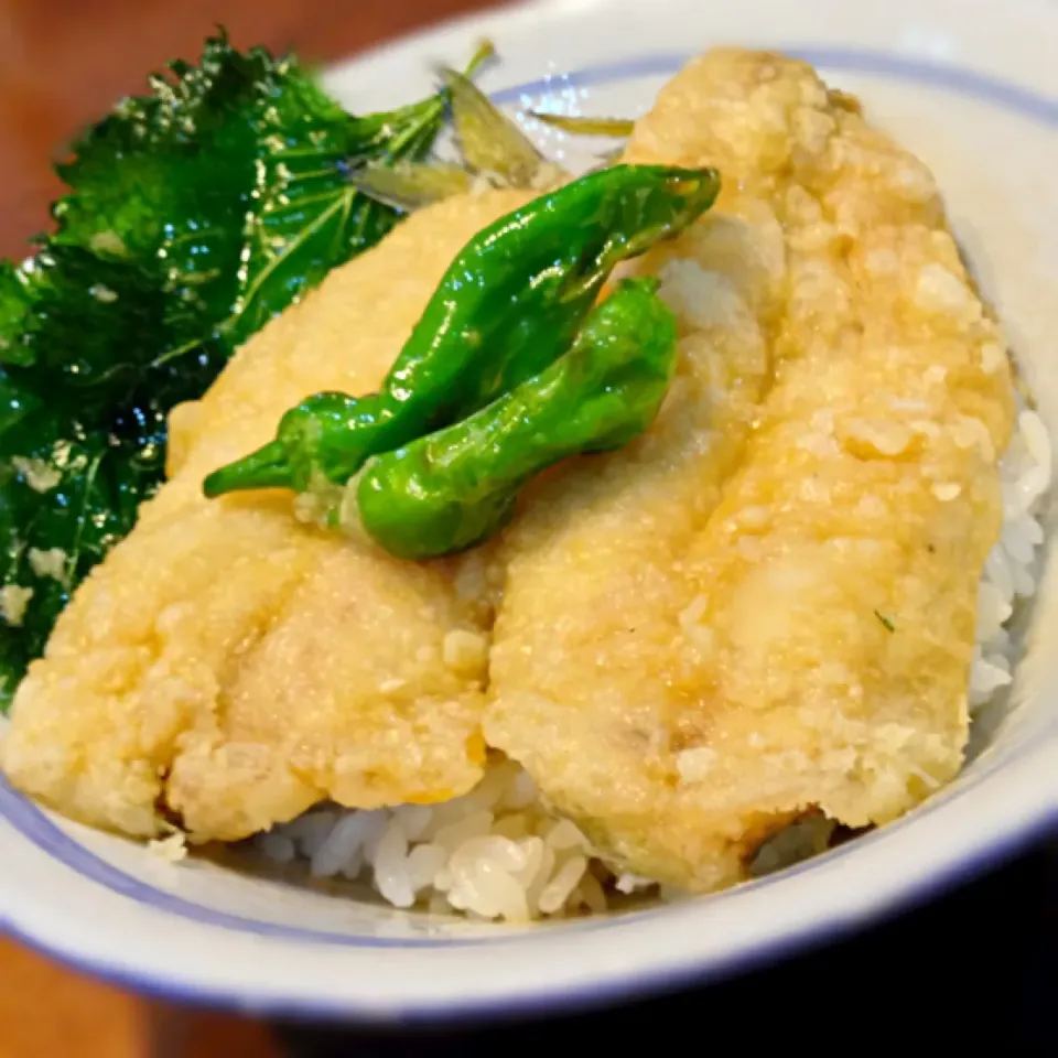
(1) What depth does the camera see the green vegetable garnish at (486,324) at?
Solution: 0.251 metres
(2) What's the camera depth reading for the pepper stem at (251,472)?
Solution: 0.256 metres
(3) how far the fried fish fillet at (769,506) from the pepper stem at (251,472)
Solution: 0.075 metres
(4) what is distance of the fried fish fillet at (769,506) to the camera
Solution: 0.238 metres
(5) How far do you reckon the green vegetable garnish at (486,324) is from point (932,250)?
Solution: 0.068 metres
